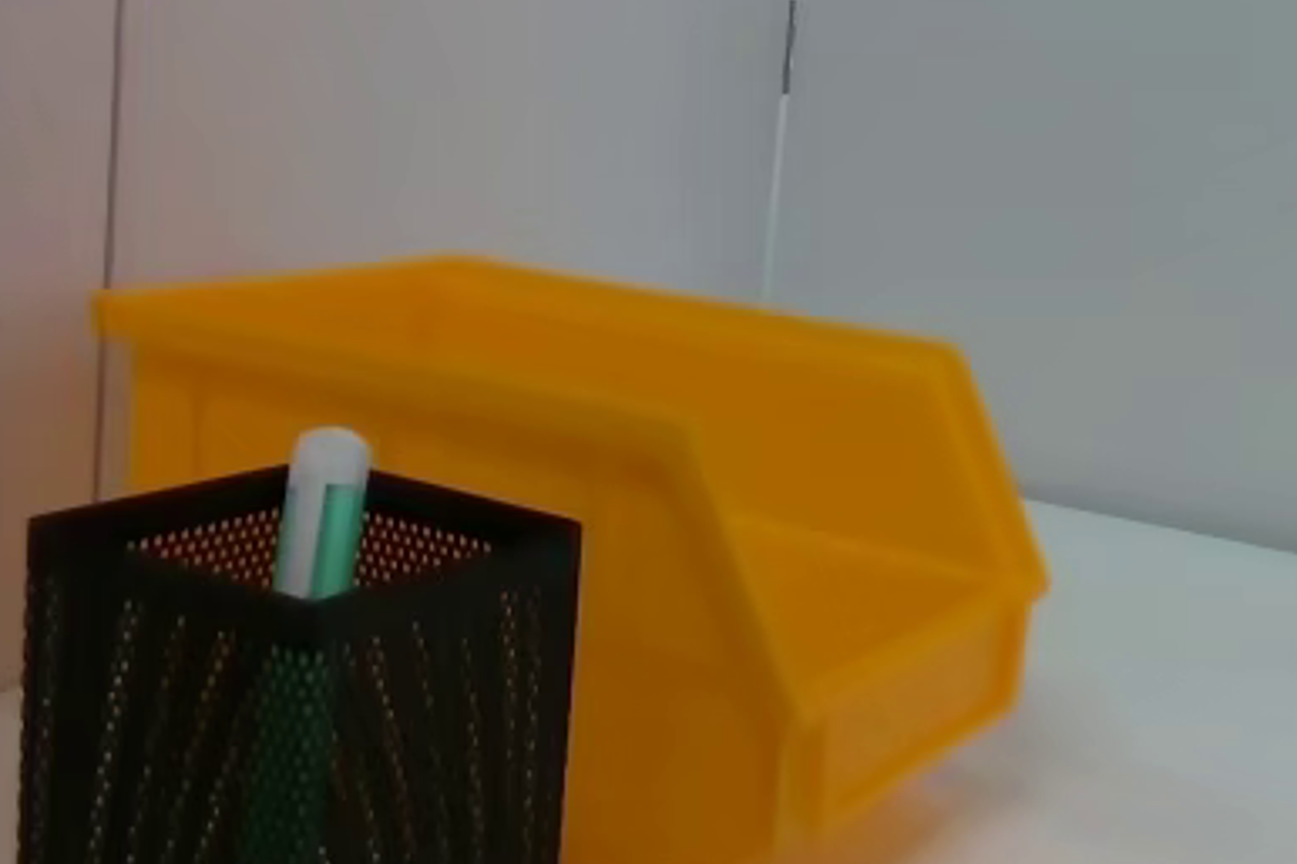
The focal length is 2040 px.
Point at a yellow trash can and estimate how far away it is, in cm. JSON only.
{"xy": [808, 556], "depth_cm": 57.4}
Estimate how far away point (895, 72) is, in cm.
91.3
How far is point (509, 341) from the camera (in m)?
0.617
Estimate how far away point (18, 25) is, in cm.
54.2
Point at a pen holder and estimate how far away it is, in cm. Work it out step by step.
Position in the image: (294, 801)
Edge pixels: (21, 765), (562, 784)
Span in pixels = √((562 - 21)² + (784 - 765)²) = 541 px
Actual span ≈ 9.5 cm
Depth = focal length × actual span / span in pixels = 2040 × 9.5 / 541 = 35.8 cm
